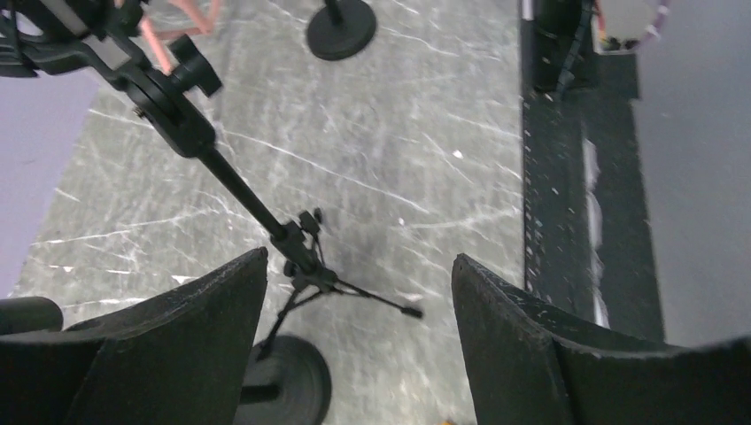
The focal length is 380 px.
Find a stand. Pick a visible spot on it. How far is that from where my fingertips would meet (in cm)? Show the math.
Where the fingertips would meet: pixel (358, 259), depth ≈ 14.9 cm
Stand: pixel (343, 24), depth ≈ 56.3 cm
Ahead = object depth - fingertip depth = 56.3 - 14.9 = 41.4 cm
Right of the fingertips ≈ -4.0 cm
Down from the fingertips ≈ -29.9 cm
Distance = √(ahead² + right² + down²) = √(41.4² + (-4.0)² + (-29.9)²) = 51.2 cm
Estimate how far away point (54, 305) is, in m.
0.241
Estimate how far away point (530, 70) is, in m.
0.477
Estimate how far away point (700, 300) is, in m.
0.348
